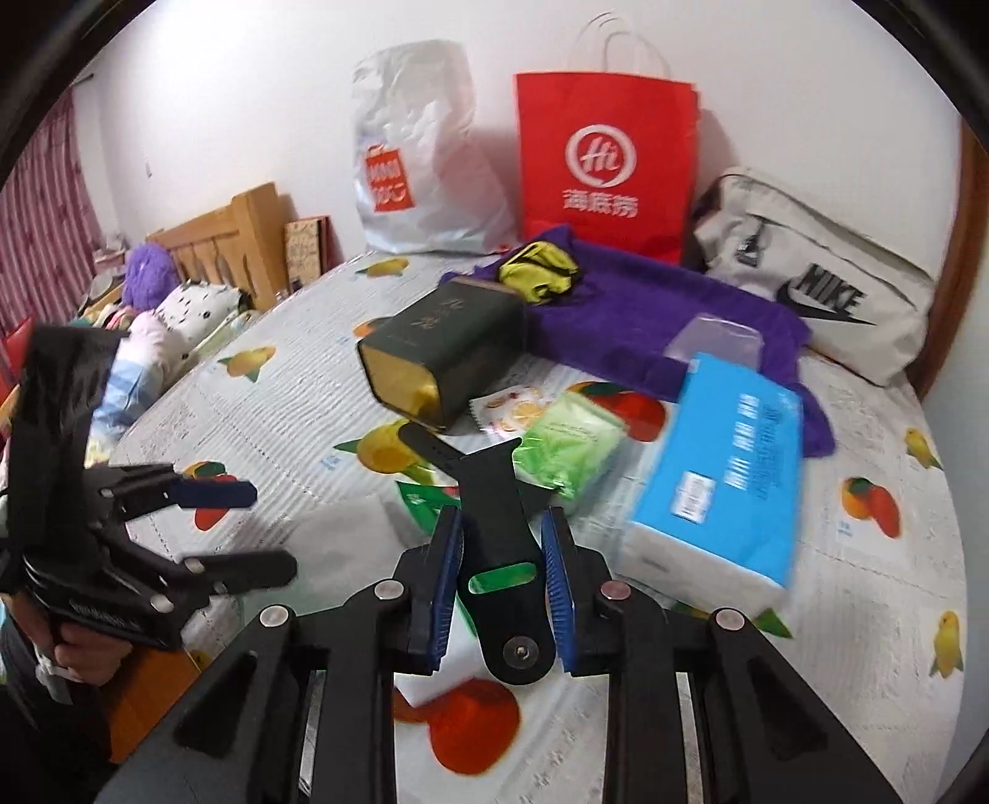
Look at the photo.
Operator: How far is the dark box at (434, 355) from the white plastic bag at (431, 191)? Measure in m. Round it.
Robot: 0.32 meters
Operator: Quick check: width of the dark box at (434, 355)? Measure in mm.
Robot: 90 millimeters
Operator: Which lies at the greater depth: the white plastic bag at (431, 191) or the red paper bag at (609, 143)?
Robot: the white plastic bag
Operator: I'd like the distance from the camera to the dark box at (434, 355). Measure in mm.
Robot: 241 millimeters
